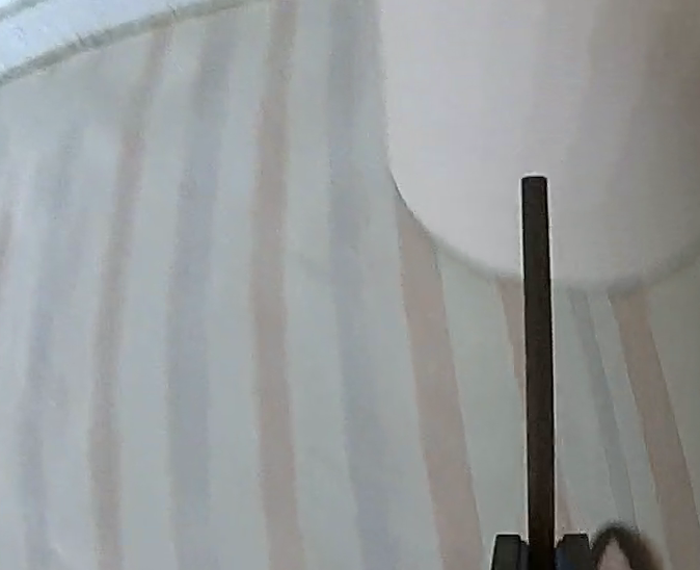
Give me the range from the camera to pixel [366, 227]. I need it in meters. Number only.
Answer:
0.273
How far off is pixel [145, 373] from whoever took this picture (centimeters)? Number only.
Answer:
26.4
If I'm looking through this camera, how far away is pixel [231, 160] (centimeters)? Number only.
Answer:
30.4
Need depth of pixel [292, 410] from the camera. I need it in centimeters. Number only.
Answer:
24.3
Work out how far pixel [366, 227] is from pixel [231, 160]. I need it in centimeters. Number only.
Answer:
8.1
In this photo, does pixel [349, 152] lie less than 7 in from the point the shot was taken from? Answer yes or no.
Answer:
no
